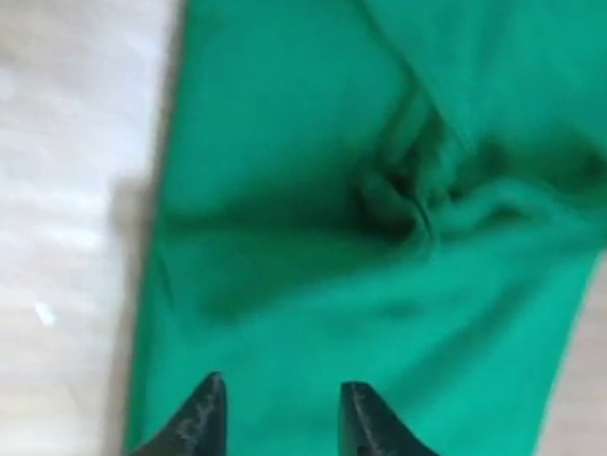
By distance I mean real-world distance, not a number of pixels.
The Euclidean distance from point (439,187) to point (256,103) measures 7.3 centimetres.
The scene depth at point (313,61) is 23.2 centimetres.
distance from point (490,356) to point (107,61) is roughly 20.1 centimetres
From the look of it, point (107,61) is 20.6 centimetres from the camera.
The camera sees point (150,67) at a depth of 21.3 centimetres.
